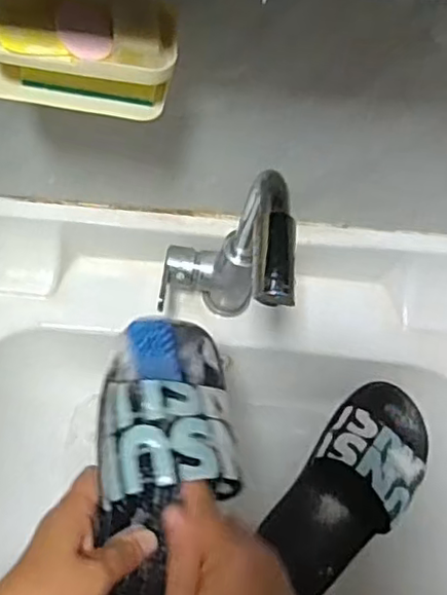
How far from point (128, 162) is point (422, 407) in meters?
0.407

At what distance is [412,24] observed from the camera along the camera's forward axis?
0.522 meters

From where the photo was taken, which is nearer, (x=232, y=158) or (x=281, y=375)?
(x=232, y=158)

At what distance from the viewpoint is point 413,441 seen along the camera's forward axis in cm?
74.2

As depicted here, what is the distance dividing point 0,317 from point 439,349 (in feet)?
1.590

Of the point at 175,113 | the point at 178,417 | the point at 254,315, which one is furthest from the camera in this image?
the point at 254,315

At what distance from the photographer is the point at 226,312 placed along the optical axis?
0.732m

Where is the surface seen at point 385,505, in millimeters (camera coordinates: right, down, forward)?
(147, 191, 668)

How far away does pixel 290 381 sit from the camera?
2.542 ft

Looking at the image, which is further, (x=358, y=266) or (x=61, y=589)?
(x=358, y=266)

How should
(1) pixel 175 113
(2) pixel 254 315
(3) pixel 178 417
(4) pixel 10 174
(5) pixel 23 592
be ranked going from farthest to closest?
(2) pixel 254 315
(4) pixel 10 174
(1) pixel 175 113
(3) pixel 178 417
(5) pixel 23 592

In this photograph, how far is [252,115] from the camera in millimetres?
582

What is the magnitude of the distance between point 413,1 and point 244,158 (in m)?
0.200

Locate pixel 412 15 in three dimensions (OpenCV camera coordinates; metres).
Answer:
(0.150, -0.229, 0.517)

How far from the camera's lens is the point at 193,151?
2.033 ft

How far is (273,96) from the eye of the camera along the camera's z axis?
22.30 inches

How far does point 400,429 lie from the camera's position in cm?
74.3

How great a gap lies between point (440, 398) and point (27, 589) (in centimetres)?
49.0

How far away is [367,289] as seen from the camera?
2.441ft

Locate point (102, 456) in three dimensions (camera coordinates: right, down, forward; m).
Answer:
(-0.089, 0.111, 0.462)

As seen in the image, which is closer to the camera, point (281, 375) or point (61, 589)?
point (61, 589)

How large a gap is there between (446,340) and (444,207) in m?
0.147

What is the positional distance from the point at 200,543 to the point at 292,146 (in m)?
0.366
